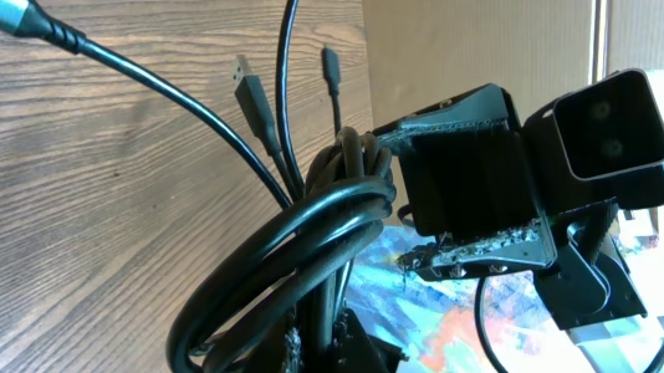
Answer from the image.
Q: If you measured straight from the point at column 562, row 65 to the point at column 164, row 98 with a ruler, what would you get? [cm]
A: The straight-line distance between the point at column 562, row 65 and the point at column 164, row 98 is 70.9 cm.
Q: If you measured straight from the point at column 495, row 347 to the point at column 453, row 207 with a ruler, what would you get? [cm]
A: The straight-line distance between the point at column 495, row 347 and the point at column 453, row 207 is 94.1 cm.
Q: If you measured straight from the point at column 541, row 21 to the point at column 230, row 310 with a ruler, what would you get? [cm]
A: The straight-line distance between the point at column 541, row 21 and the point at column 230, row 310 is 83.2 cm.
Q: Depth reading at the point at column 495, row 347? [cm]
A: The picture puts the point at column 495, row 347 at a depth of 102.1 cm.
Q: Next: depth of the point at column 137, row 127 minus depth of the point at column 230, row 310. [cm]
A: Subtracting the depth of the point at column 230, row 310 from that of the point at column 137, row 127 gives 24.5 cm.
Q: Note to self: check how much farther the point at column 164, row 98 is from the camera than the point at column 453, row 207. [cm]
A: The point at column 164, row 98 is farther from the camera than the point at column 453, row 207 by 12.0 cm.
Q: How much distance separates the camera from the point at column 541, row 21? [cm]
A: The picture puts the point at column 541, row 21 at a depth of 73.6 cm.
